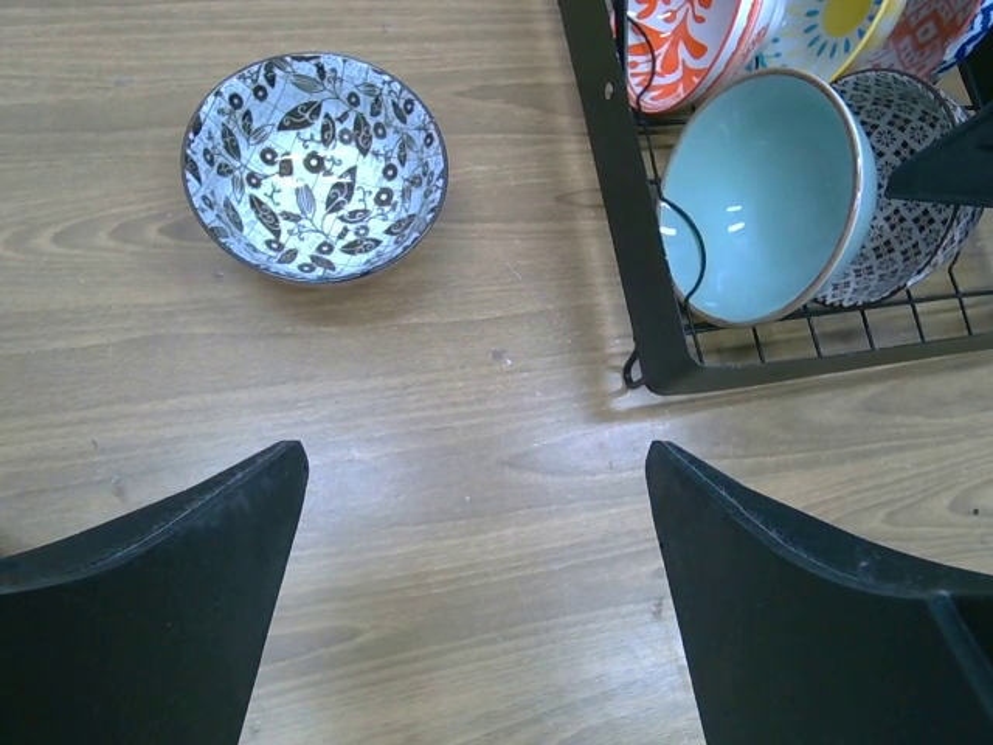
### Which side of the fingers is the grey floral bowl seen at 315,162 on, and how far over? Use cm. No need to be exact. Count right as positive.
-9

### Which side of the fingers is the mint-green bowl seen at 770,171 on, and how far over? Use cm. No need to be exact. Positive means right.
14

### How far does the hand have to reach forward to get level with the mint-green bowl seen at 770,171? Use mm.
195

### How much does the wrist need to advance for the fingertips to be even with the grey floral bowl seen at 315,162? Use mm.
212

